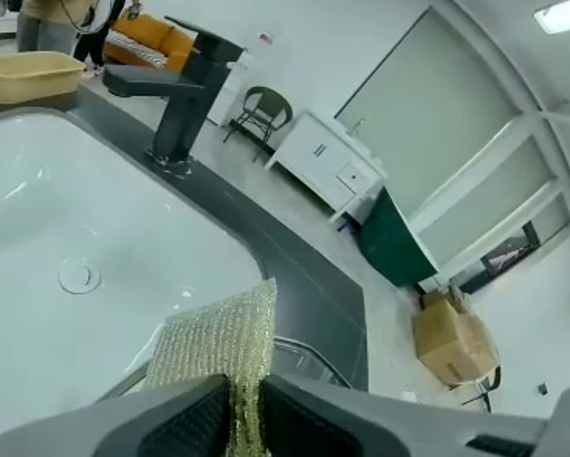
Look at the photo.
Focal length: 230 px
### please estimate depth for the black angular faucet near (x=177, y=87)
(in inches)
I'd say 8.6in.

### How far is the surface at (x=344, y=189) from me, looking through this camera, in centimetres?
257.0cm from the camera.

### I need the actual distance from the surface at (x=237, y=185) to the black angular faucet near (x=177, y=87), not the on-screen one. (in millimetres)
Close to 1847mm.

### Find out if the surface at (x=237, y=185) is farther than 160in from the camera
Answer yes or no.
No.

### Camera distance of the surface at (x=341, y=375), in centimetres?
24.7cm from the camera.

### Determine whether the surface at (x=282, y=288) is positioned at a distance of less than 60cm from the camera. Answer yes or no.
Yes.

